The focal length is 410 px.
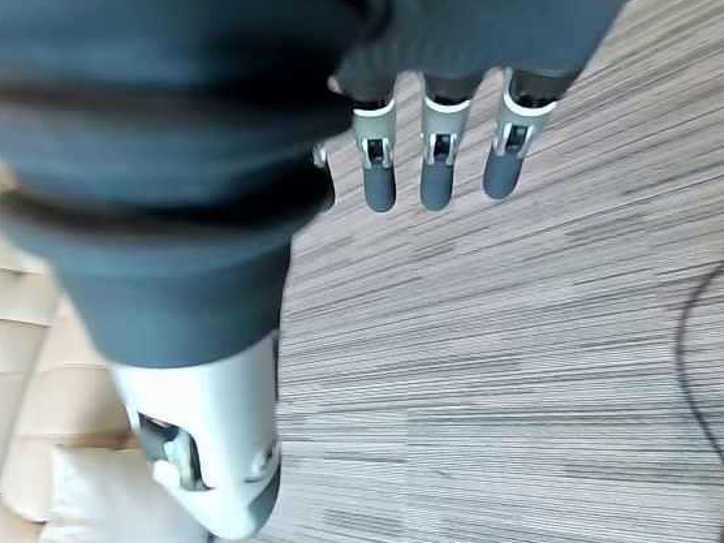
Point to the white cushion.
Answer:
(103,513)

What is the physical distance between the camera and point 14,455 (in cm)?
103.7

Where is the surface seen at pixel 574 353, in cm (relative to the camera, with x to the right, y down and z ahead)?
(32.6, 12.6, 63.0)

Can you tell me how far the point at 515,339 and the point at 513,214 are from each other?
23.3 cm

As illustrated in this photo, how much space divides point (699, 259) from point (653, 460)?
0.277 m

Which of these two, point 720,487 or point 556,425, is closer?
point 720,487

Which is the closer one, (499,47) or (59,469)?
(499,47)

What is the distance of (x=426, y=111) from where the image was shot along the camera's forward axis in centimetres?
13.4

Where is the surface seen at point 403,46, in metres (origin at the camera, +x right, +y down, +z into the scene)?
(0.006, -0.034, 0.063)

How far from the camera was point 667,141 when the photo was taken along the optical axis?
64.1cm

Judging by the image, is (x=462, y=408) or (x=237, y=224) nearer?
(x=237, y=224)

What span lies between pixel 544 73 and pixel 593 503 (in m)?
0.655

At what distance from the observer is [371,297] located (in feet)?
3.037

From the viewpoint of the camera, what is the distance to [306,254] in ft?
3.723

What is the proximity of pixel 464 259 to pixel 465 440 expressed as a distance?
1.089 ft

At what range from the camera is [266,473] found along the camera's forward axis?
0.286 ft

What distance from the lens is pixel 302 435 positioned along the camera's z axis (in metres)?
0.929

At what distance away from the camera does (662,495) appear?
1.681ft
